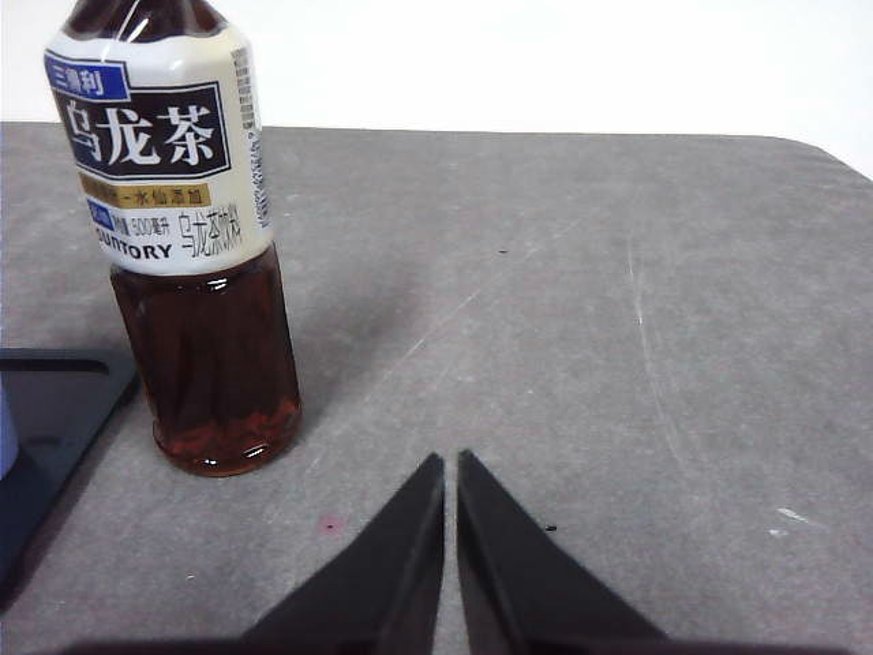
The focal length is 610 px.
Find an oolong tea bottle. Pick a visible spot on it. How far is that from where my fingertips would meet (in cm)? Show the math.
Where the fingertips would meet: at (452, 473), depth ≈ 12.3 cm
Oolong tea bottle: at (193, 261), depth ≈ 21.0 cm
Forward = object depth − fingertip depth = 21.0 − 12.3 = 8.7 cm
Right of the fingertips ≈ -8.8 cm
Down from the fingertips ≈ -5.2 cm
Total distance = √(forward² + right² + down²) = √(8.7² + (-8.8)² + (-5.2)²) = 13.4 cm
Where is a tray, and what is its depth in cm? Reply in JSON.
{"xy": [55, 411], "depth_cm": 29.1}
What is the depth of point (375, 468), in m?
0.274
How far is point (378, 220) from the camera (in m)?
0.484
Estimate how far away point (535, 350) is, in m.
0.349
